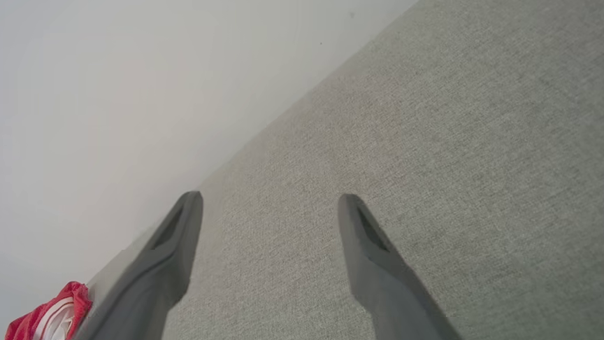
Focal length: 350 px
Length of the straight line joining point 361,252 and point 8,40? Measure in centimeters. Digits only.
63.5

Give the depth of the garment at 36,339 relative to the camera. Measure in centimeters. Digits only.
44.6

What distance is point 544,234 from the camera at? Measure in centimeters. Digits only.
14.9

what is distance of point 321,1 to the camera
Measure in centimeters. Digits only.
49.9

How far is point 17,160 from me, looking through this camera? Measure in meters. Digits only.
0.587

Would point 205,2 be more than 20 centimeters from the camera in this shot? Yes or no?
yes

